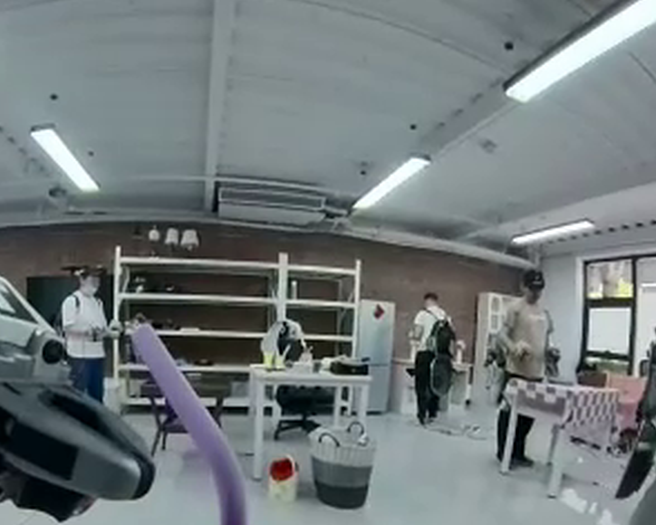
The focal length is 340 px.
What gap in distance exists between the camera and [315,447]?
191.7 cm

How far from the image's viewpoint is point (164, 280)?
4.11m

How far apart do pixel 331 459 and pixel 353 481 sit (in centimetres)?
22.0

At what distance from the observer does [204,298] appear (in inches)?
161.55

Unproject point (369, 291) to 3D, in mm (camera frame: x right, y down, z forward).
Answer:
(611, 413, 5136)

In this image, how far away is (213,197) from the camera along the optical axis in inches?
169.80

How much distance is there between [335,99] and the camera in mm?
2956

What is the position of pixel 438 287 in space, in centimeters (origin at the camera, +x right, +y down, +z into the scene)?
(175.1, 33.8, 553.9)

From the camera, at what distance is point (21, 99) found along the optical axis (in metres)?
2.12

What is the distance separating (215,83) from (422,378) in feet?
12.42

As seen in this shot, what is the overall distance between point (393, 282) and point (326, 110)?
290.4 cm

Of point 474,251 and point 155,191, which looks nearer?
point 155,191

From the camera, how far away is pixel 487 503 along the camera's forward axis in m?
1.98

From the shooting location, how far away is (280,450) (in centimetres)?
262.8

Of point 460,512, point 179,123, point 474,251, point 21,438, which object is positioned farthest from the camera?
point 474,251

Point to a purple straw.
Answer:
[201, 441]

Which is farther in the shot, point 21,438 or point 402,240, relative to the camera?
point 402,240

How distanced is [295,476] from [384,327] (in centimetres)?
309.4
